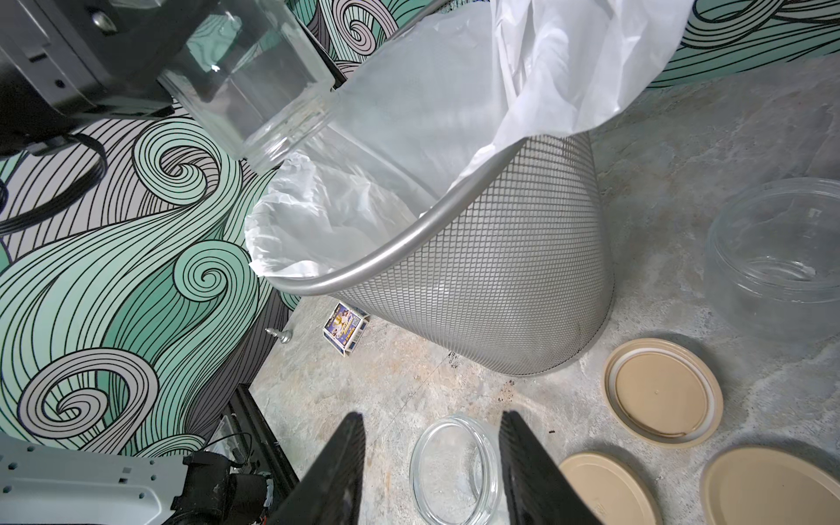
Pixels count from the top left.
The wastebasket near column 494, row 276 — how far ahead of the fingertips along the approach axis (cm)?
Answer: around 9 cm
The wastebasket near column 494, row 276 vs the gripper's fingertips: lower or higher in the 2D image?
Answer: higher
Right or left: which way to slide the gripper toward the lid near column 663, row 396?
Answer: right
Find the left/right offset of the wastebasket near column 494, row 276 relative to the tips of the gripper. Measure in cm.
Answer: right by 4 cm
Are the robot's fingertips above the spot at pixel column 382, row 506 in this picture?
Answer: yes
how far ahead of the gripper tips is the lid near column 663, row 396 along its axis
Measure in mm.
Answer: around 122 mm
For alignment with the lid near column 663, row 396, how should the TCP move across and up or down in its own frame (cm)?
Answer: right by 21 cm, down by 13 cm
